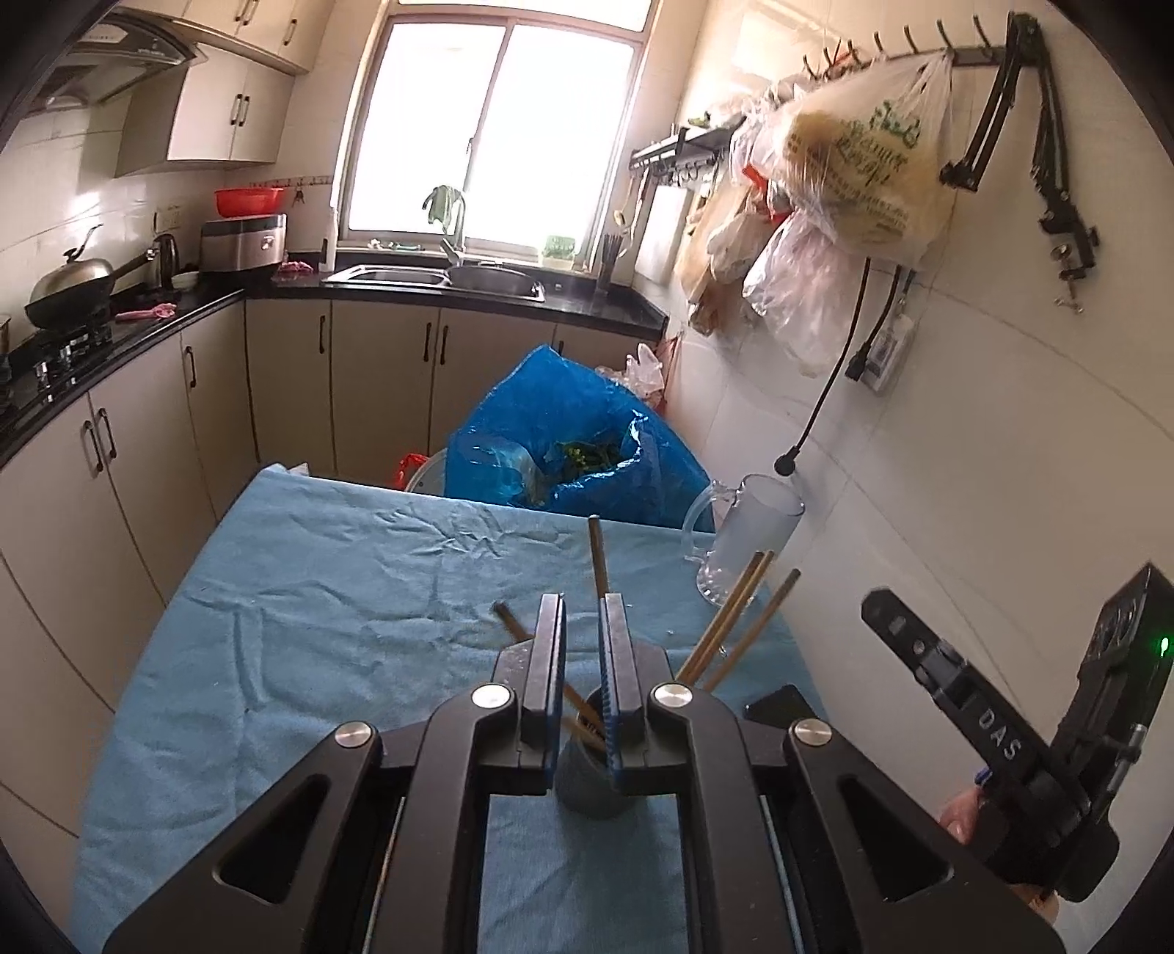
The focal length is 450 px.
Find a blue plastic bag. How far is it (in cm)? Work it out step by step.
Position in the image: (507, 455)
Edges: (469, 417), (687, 448)
Size in pixels = sqrt((687 - 469)**2 + (448 - 417)**2) = 220 px
Real size ~ 39.3 cm
Distance = focal length * real size / size in pixels = 450 * 39.3 / 220 = 80.4 cm
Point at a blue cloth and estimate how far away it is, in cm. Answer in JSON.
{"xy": [328, 604], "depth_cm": 38.3}
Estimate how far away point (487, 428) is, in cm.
74.4
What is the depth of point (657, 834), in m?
0.28
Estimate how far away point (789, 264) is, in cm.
55.7
